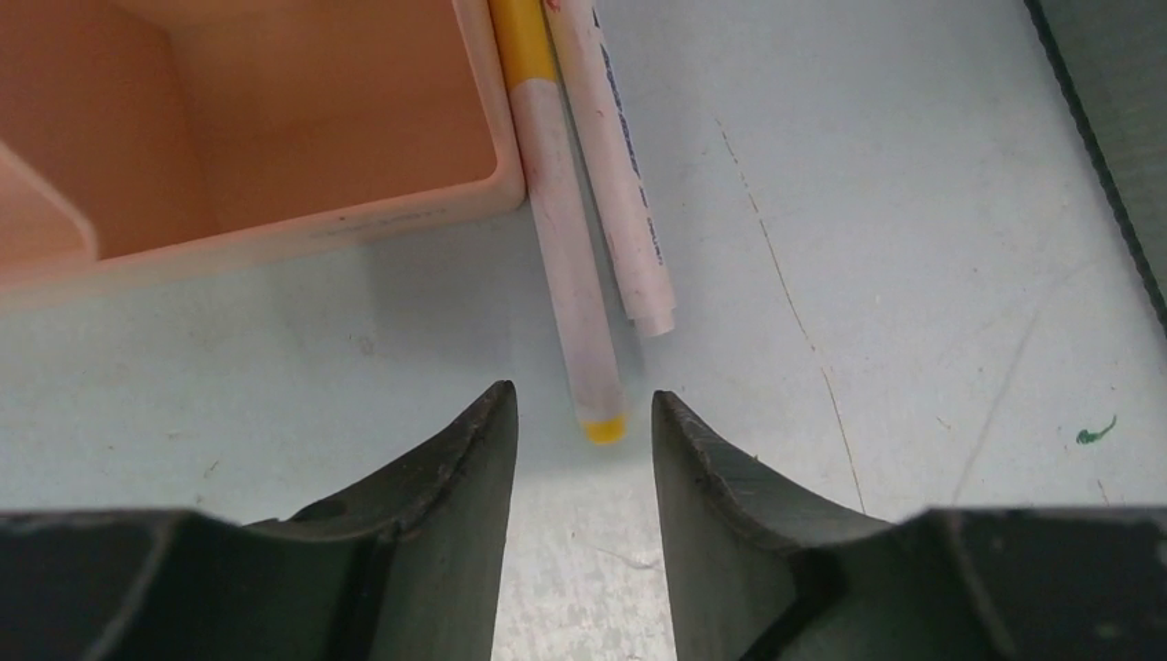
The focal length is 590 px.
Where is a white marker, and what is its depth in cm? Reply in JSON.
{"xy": [589, 79], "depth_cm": 14.5}
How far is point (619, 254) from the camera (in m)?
0.150
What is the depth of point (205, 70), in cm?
14.8
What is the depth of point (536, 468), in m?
0.163
